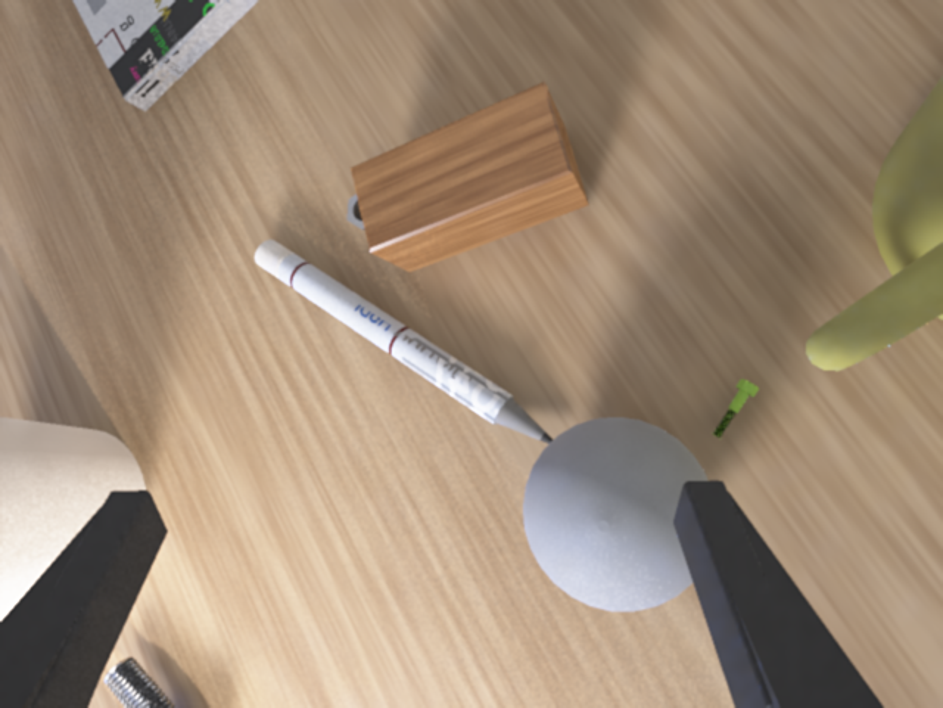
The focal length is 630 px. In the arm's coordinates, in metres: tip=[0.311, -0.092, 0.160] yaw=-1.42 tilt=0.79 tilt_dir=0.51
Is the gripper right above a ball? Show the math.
Ball: pixel (610, 512)
Going straight down, the gripper lands at: (533, 469)
Offset right in the image ≈ 0.030 m
Offset up in the image ≈ -0.005 m
Image right, in the arm's axes = (cos(yaw), sin(yaw)) = (cos(-1.42), sin(-1.42)) = (0.150, -0.989)
Image up, in the arm's axes = (-sin(yaw), cos(yaw)) = (0.989, 0.150)
Move = offset right × image right + offset up × image up = 0.030 × (0.150, -0.989) + (-0.005) × (0.989, 0.150) = (0.000, -0.030) m
Goal = tip + move = (0.311, -0.092) + (0.000, -0.030) = (0.311, -0.122) m
Length of the move = √(0.000² + (-0.030)²) = 0.030 m
Lined up (within 0.02 m)? 0.030 ≥ 0.02, so no
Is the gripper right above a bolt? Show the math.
Bolt: pixel (735, 404)
Going straight down, the gripper lands at: (533, 469)
Offset right in the image ≈ 0.059 m
Offset up in the image ≈ 0.018 m
Image right, in the arm's axes = (cos(yaw), sin(yaw)) = (cos(-1.42), sin(-1.42)) = (0.150, -0.989)
Image up, in the arm's axes = (-sin(yaw), cos(yaw)) = (0.989, 0.150)
Move = offset right × image right + offset up × image up = 0.059 × (0.150, -0.989) + 0.018 × (0.989, 0.150) = (0.027, -0.056) m
Goal = tip + move = (0.311, -0.092) + (0.027, -0.056) = (0.338, -0.148) m
Length of the move = √(0.027² + (-0.056)²) = 0.062 m
Lined up (within 0.02 m)? 0.062 ≥ 0.02, so no
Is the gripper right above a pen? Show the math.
Pen: pixel (398, 341)
Going straight down, the gripper lands at: (533, 469)
Offset right in the image ≈ -0.042 m
Offset up in the image ≈ 0.042 m
Image right, in the arm's axes = (cos(yaw), sin(yaw)) = (cos(-1.42), sin(-1.42)) = (0.150, -0.989)
Image up, in the arm's axes = (-sin(yaw), cos(yaw)) = (0.989, 0.150)
Move = offset right × image right + offset up × image up = -0.042 × (0.150, -0.989) + 0.042 × (0.989, 0.150) = (0.035, 0.048) m
Goal = tip + move = (0.311, -0.092) + (0.035, 0.048) = (0.346, -0.044) m
Length of the move = √(0.035² + 0.048²) = 0.059 m
Lined up (within 0.02 m)? 0.059 ≥ 0.02, so no
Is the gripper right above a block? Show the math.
Block: pixel (469, 182)
Going straight down, the gripper lands at: (533, 469)
Offset right in the image ≈ -0.010 m
Offset up in the image ≈ 0.083 m
Image right, in the arm's axes = (cos(yaw), sin(yaw)) = (cos(-1.42), sin(-1.42)) = (0.150, -0.989)
Image up, in the arm's axes = (-sin(yaw), cos(yaw)) = (0.989, 0.150)
Move = offset right × image right + offset up × image up = -0.010 × (0.150, -0.989) + 0.083 × (0.989, 0.150) = (0.081, 0.022) m
Goal = tip + move = (0.311, -0.092) + (0.081, 0.022) = (0.392, -0.070) m
Length of the move = √(0.081² + 0.022²) = 0.084 m
Lined up (within 0.02 m)? 0.084 ≥ 0.02, so no
